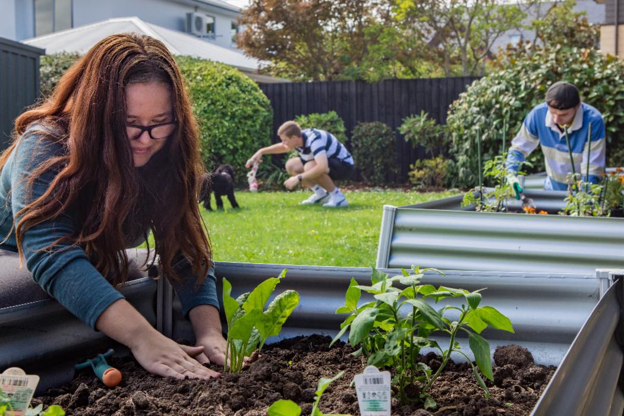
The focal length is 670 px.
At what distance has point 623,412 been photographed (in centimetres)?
165

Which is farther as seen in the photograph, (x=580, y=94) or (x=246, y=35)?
(x=246, y=35)

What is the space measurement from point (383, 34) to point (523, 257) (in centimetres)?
1691

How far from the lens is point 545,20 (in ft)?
64.3

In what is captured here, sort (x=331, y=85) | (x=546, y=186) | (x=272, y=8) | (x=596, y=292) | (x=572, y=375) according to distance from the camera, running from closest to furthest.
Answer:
(x=572, y=375)
(x=596, y=292)
(x=546, y=186)
(x=331, y=85)
(x=272, y=8)

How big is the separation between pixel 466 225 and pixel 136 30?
18.4 m

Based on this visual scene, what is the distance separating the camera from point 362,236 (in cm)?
660

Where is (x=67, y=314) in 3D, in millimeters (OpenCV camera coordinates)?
(-603, 263, 1641)

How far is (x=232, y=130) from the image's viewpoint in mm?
13539

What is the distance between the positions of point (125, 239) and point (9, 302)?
1.27 ft

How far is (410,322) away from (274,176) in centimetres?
1260

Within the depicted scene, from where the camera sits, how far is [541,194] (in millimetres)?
4402

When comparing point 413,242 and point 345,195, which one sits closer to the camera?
point 413,242

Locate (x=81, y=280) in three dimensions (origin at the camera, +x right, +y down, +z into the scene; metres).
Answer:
(-0.55, 0.17, 1.59)

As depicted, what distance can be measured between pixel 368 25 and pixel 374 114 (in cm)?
614

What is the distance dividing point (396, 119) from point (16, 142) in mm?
13248

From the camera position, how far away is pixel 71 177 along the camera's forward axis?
1.69m

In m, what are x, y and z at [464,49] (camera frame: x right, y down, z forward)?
(4.33, -4.49, 18.88)

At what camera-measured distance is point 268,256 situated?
221 inches

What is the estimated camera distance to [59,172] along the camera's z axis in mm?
1721

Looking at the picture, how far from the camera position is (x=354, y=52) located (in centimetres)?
1984

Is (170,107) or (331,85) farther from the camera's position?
(331,85)

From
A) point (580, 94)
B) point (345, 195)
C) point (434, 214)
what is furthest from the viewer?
point (345, 195)
